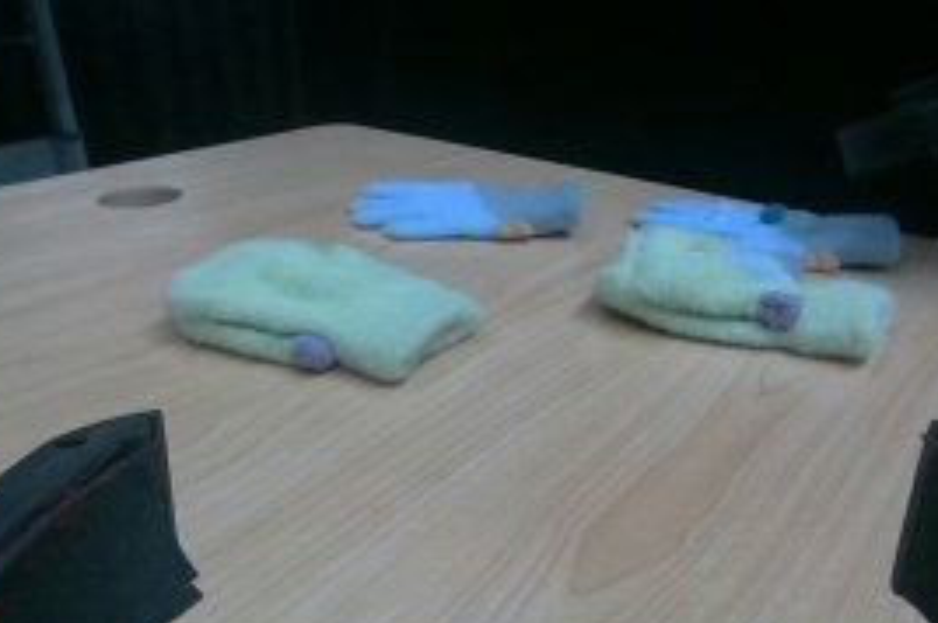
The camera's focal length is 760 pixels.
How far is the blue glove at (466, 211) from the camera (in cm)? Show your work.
Real size ≈ 12.8 cm
Endpoints: (351, 211), (579, 211)
Apparent size = 579 − 351 = 228 px
Depth = focal length × real size ÷ apparent size = 760 × 12.8 ÷ 228 = 42.7 cm
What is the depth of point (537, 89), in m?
0.683
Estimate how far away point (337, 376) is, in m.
0.278
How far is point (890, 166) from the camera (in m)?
0.358
